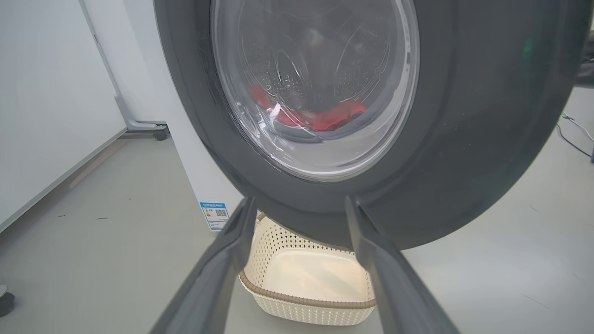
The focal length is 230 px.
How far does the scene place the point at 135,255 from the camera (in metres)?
0.563

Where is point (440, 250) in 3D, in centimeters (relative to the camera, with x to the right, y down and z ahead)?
(35.7, 22.2, 56.3)

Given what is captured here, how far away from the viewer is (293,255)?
55.1 cm

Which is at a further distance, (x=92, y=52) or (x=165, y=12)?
(x=92, y=52)

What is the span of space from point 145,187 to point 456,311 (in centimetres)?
92.3

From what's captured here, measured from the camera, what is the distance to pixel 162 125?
1007 mm

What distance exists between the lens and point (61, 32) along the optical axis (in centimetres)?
66.1

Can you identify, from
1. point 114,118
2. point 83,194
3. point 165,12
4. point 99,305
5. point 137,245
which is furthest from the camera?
point 114,118

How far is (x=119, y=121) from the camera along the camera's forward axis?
3.027 ft

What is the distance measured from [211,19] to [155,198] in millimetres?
614

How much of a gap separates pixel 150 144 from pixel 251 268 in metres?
0.826

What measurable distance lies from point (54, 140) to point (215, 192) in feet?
1.999

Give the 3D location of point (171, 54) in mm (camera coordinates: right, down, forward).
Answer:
(-186, -158, 329)

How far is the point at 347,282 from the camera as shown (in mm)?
490

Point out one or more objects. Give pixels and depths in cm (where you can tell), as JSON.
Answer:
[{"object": "washing machine", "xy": [199, 181], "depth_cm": 50.1}, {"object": "clothes", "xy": [325, 118]}]

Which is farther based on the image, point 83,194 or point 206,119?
point 83,194

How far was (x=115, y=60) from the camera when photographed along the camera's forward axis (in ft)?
2.728

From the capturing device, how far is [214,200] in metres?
0.533
